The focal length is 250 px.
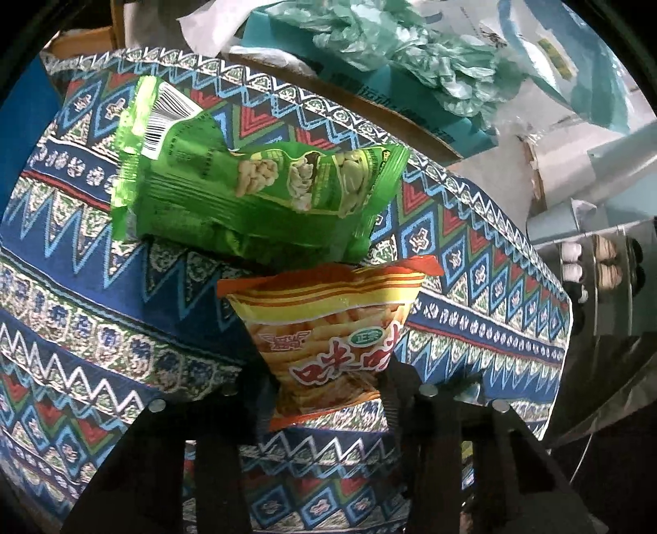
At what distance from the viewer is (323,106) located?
12.7 cm

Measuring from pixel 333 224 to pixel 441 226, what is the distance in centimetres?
10.3

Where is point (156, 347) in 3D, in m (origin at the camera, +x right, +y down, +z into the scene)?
(-0.087, 0.036, 0.103)

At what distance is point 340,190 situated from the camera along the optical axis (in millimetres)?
86

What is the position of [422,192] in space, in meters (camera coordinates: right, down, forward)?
(0.062, -0.055, 0.149)

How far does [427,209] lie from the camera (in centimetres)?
15.3

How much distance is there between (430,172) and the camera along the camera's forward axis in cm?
15.0

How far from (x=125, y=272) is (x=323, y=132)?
133 mm

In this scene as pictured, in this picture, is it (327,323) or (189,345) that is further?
(189,345)

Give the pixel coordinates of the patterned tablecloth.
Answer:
(103, 308)

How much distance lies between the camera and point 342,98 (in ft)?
0.77

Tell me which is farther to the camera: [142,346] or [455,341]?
[455,341]

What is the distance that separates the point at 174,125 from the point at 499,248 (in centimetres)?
23.5

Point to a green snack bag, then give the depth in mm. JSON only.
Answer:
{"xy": [255, 193], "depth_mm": 74}

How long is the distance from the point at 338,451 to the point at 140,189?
181 mm

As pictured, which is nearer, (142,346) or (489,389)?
(142,346)

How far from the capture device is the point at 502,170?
898 mm

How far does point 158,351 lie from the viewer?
4.06 inches

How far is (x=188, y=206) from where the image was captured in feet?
0.24
